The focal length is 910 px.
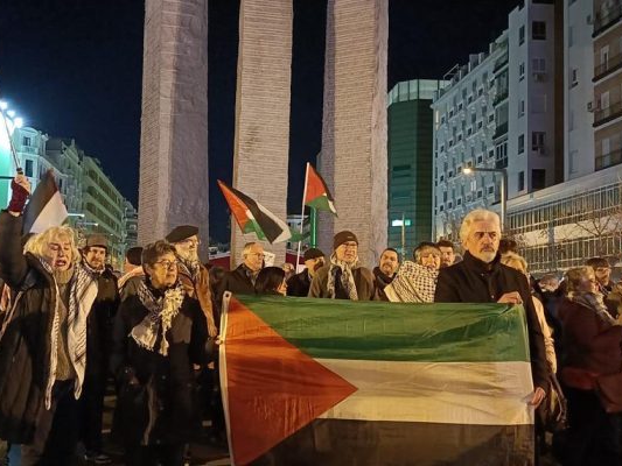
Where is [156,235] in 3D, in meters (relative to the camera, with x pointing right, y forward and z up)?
(-2.62, 15.27, -0.05)

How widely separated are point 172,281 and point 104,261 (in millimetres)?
2728

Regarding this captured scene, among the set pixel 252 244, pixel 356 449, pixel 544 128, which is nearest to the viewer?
pixel 356 449

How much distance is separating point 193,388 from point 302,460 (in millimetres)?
1108

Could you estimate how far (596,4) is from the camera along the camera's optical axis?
50896 mm

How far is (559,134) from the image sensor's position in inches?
2342

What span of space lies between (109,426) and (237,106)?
736cm

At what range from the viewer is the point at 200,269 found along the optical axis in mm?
7012

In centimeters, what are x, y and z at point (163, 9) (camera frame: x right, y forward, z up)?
(-249, 1519, 378)

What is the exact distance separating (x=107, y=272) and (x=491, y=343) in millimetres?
5222

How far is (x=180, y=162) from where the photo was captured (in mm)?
15306

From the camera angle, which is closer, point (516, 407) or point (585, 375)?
point (516, 407)

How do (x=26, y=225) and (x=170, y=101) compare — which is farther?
(x=170, y=101)

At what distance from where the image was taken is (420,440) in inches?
217

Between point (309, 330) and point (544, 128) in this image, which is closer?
point (309, 330)

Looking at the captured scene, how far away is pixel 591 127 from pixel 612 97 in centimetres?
295

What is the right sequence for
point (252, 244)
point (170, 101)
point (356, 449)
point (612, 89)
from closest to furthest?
point (356, 449), point (252, 244), point (170, 101), point (612, 89)

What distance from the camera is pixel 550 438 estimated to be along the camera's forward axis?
9.99 meters

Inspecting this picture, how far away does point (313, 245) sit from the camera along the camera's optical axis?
15.9m

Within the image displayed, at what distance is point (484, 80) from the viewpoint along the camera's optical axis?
75323mm

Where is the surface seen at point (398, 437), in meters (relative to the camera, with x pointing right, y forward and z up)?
(0.53, 5.52, -1.24)

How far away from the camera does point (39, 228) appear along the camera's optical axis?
811 cm

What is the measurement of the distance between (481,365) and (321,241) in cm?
1125
